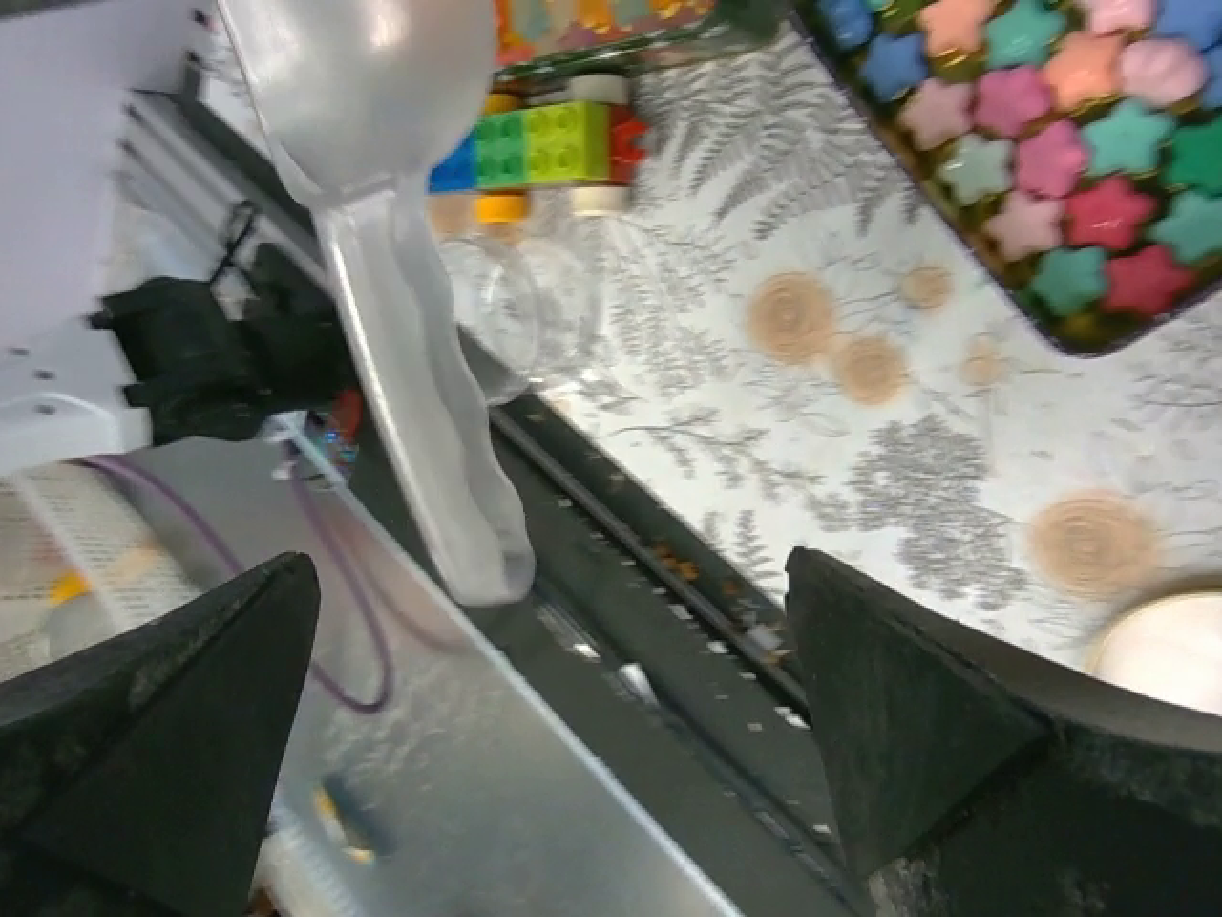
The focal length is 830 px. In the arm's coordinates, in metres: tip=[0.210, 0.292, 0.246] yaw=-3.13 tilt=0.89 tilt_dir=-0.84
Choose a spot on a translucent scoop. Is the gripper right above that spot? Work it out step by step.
Translucent scoop: at (363, 67)
Where the gripper would land: (937, 397)
Error right in the picture ~ -0.045 m
Error up in the picture ~ 0.090 m
Picture right, in the arm's axes = (cos(yaw), sin(yaw)) = (cos(-3.13), sin(-3.13)) = (-1.000, -0.012)
Picture up, in the arm's axes = (-sin(yaw), cos(yaw)) = (0.012, -1.000)
Move = error right * picture right + error up * picture up = -0.045 * (-1.000, -0.012) + 0.090 * (0.012, -1.000) = (0.046, -0.089) m
New position = tip + move = (0.210, 0.292) + (0.046, -0.089) = (0.256, 0.203) m
Distance to move = sqrt(0.046**2 + (-0.089)**2) = 0.100 m
Lined up (within 0.02 m)? 0.100 >= 0.02, so no
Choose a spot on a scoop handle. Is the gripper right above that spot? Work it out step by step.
Scoop handle: at (396, 300)
Where the gripper would land: (937, 397)
Error right in the picture ~ -0.058 m
Error up in the picture ~ 0.046 m
Picture right, in the arm's axes = (cos(yaw), sin(yaw)) = (cos(-3.13), sin(-3.13)) = (-1.000, -0.012)
Picture up, in the arm's axes = (-sin(yaw), cos(yaw)) = (0.012, -1.000)
Move = error right * picture right + error up * picture up = -0.058 * (-1.000, -0.012) + 0.046 * (0.012, -1.000) = (0.059, -0.045) m
New position = tip + move = (0.210, 0.292) + (0.059, -0.045) = (0.269, 0.247) m
Distance to move = sqrt(0.059**2 + (-0.045)**2) = 0.074 m
Lined up (within 0.02 m)? 0.074 >= 0.02, so no
